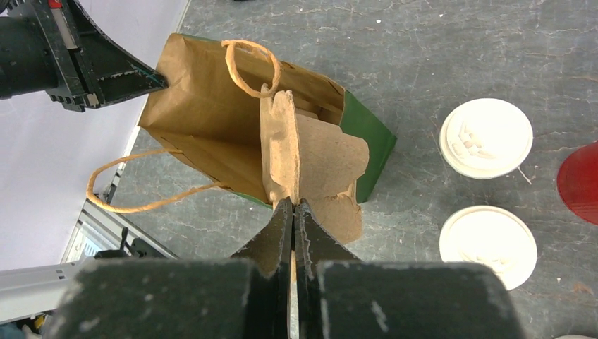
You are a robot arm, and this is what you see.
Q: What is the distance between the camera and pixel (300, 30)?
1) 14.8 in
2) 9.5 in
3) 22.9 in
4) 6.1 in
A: 3
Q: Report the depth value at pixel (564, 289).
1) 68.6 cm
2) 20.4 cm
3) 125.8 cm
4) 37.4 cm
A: 4
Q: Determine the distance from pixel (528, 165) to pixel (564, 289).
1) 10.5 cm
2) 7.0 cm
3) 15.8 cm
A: 3
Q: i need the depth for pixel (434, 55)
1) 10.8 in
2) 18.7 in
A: 2
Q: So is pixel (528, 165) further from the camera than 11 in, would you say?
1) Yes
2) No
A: 1
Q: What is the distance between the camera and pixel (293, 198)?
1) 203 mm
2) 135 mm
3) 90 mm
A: 2
